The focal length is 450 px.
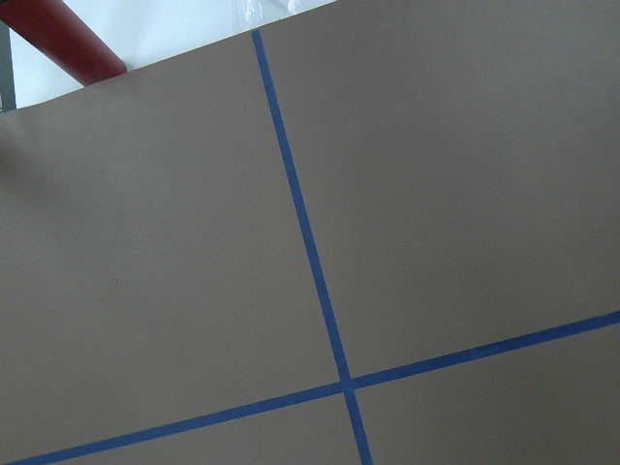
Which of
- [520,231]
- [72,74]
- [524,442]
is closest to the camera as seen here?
[524,442]

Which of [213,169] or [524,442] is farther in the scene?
[213,169]

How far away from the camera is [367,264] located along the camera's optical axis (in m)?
0.44

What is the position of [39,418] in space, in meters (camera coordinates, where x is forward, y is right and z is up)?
(0.460, -0.278, -0.189)

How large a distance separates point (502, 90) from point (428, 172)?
11.2 centimetres

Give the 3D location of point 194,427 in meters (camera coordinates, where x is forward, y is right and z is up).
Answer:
(0.434, -0.112, -0.185)

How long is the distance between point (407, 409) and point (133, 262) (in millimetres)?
312

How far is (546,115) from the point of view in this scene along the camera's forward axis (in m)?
0.44

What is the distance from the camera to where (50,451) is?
45.1 centimetres

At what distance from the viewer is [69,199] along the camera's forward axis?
0.51m

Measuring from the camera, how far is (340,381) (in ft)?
1.38

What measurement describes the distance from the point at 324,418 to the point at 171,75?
404mm

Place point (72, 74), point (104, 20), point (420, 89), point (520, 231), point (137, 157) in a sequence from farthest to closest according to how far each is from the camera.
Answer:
point (104, 20)
point (72, 74)
point (137, 157)
point (420, 89)
point (520, 231)

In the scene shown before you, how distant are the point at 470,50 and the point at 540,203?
0.17 metres

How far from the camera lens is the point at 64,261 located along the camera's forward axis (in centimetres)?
49.2

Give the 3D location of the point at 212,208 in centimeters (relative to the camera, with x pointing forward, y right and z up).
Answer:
(47.5, -10.3, 2.8)

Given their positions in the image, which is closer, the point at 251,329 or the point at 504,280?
the point at 504,280

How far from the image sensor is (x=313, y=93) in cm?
48.3

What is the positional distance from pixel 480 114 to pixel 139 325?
40.6 centimetres

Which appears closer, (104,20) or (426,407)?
(426,407)

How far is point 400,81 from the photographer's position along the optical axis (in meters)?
0.47

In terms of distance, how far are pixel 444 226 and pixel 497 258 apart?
5.6cm

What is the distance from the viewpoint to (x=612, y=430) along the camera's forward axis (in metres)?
0.38
